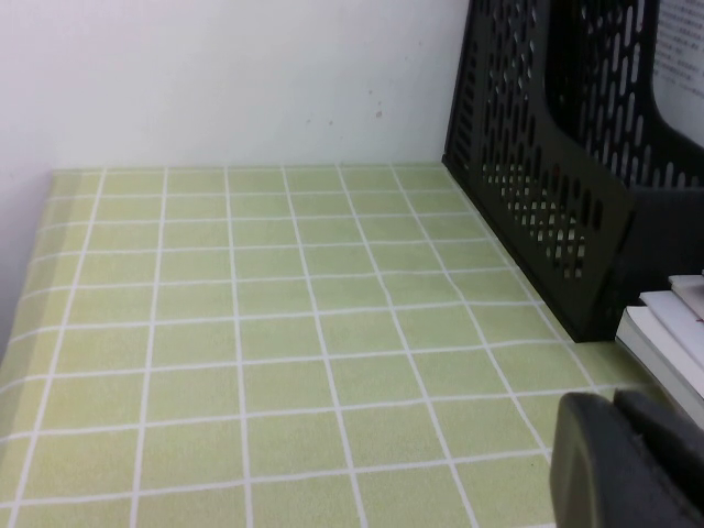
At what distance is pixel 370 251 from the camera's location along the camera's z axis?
51.6cm

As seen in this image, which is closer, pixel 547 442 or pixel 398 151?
pixel 547 442

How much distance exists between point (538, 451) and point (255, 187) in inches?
13.57

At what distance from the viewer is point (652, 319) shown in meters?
0.386

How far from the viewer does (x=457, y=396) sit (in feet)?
1.273

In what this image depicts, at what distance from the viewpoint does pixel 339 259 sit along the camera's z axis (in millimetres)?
505

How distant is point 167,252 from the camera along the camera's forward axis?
498mm

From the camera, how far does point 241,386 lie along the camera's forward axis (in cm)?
38.3

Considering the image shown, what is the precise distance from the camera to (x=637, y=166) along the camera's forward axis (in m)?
0.491

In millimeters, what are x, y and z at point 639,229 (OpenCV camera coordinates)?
(161, -23, 381)

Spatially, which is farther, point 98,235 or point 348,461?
point 98,235

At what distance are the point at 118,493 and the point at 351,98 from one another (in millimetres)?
411

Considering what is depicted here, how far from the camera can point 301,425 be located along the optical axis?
361 millimetres

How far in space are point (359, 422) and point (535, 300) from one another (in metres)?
0.174

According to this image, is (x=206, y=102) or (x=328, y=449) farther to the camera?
(x=206, y=102)

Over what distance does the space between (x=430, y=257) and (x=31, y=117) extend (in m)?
0.356

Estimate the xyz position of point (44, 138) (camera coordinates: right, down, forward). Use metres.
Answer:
(-0.267, -0.114, 0.581)

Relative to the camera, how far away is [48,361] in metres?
0.392

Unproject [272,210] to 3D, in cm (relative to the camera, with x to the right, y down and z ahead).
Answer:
(-6.9, -5.0, 56.0)

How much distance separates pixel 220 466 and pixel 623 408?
265 mm

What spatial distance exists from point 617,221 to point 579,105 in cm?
19.7
